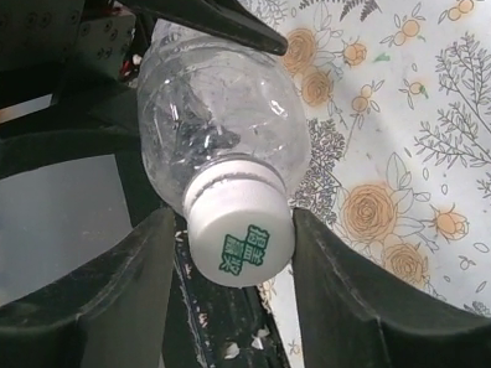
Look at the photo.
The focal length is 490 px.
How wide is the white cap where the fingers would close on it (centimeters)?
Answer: ~2.8 centimeters
